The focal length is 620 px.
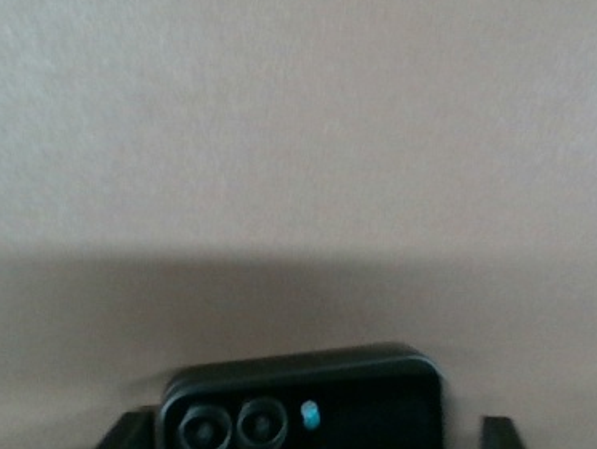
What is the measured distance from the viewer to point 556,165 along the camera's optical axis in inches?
6.94

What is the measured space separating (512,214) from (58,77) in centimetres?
12.4

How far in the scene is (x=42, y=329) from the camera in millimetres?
152

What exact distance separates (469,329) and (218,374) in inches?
2.84

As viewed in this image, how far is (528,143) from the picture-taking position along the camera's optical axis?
0.571ft

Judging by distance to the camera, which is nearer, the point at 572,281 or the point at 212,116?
the point at 212,116

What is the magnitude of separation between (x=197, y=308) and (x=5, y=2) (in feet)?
0.275

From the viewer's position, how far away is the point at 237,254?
0.160 m

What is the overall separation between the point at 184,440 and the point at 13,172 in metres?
0.072

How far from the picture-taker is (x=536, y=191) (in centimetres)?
17.5

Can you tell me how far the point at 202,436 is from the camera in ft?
0.459

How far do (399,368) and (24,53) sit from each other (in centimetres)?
11.3

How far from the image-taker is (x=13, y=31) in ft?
0.481

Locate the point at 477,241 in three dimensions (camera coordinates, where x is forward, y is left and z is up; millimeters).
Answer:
(173, -51, -5)

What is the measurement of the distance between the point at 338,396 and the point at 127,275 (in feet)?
0.192

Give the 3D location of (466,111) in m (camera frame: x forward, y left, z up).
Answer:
(0.169, -0.047, 0.032)

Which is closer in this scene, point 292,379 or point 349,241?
point 292,379

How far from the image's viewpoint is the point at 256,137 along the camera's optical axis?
6.24 inches

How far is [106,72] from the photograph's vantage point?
5.94 inches

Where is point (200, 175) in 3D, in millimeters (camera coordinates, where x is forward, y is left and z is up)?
(157, 24, 12)

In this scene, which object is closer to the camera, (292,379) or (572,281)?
(292,379)
